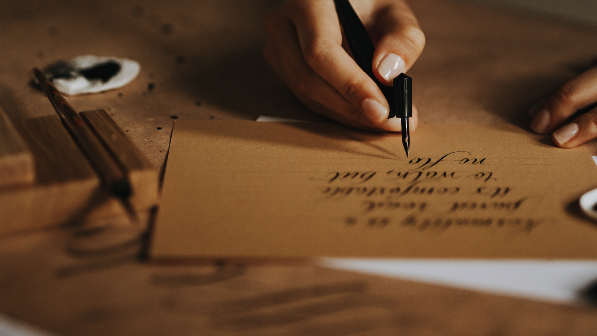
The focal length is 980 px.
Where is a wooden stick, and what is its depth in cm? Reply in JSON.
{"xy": [90, 145], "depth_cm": 55.1}
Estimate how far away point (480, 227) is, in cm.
52.4
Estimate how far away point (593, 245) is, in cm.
50.9
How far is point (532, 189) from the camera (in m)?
0.561
